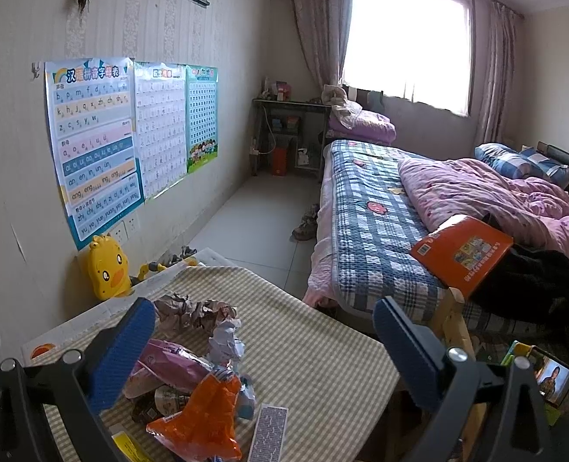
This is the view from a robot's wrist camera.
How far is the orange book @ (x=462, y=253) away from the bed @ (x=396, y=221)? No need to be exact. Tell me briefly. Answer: 0.30 meters
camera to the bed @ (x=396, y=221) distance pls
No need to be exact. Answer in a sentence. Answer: The bed @ (x=396, y=221) sits about 0.82 meters away.
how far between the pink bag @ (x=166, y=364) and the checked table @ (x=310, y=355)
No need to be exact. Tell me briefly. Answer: Approximately 0.24 meters.
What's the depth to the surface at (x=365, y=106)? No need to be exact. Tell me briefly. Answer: 2.32 meters from the camera.
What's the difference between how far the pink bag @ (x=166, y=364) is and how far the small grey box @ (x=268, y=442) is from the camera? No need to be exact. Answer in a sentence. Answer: The pink bag @ (x=166, y=364) sits 0.05 meters further back.
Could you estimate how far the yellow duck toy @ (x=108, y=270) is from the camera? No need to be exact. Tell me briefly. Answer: Maybe 0.72 meters.
